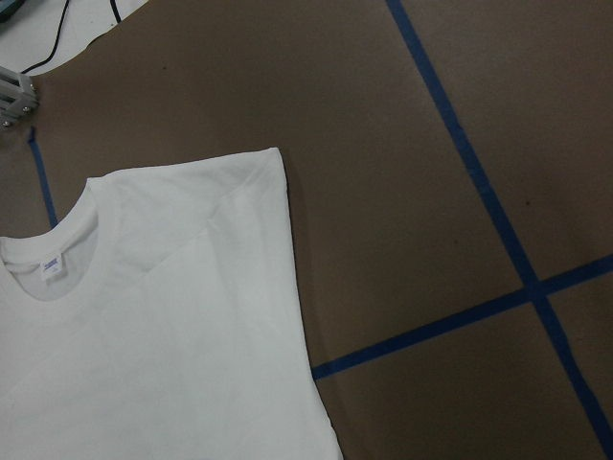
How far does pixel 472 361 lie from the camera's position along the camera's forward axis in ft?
1.024

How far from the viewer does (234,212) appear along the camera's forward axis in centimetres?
39.1

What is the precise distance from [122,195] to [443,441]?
1.183 ft

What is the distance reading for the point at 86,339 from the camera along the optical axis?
0.441 metres

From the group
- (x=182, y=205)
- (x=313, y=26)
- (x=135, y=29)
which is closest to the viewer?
(x=313, y=26)

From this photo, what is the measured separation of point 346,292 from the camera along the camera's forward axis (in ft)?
1.150

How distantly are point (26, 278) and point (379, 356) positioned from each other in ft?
1.288

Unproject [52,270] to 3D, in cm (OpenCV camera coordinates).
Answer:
(-27.0, 4.4, 46.7)

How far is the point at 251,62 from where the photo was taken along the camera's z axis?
404mm

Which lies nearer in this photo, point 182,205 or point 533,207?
point 533,207

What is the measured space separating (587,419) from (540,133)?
0.192m

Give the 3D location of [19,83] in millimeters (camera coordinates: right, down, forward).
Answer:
(-310, -156, 474)

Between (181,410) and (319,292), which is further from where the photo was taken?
(181,410)

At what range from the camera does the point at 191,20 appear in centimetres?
43.4

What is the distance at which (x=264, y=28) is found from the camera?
40.2cm

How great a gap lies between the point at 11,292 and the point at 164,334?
21.4 centimetres

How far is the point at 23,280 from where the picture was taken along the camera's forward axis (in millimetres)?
483

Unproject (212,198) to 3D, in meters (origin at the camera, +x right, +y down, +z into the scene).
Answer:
(-0.087, -0.027, 0.404)

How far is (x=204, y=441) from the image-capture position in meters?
0.380

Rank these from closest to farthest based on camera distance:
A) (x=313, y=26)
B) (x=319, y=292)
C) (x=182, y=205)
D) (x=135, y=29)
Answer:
1. (x=319, y=292)
2. (x=313, y=26)
3. (x=182, y=205)
4. (x=135, y=29)

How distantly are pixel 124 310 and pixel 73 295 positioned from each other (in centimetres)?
7.1

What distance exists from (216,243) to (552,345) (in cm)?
27.2
